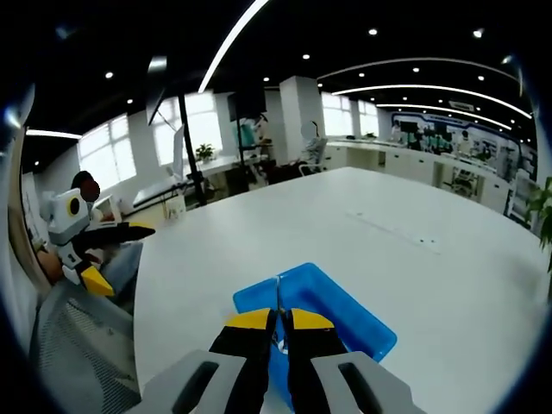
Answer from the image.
- depth reading for the container at x=346, y=319: 193 millimetres.
- the spot at pixel x=423, y=142 camera range: 3419 millimetres.
- est. distance the spot at pixel x=423, y=142 to the container at x=346, y=319: 5525 millimetres.
- lens-to-spot at pixel x=379, y=175 distance: 863 millimetres.
- Euclidean distance the spot at pixel x=379, y=175 to the spot at pixel x=205, y=167: 1984 millimetres.
- measured depth of the spot at pixel x=415, y=309: 194 millimetres.
- the spot at pixel x=178, y=185 → the spot at pixel x=313, y=89 length: 4096 millimetres.
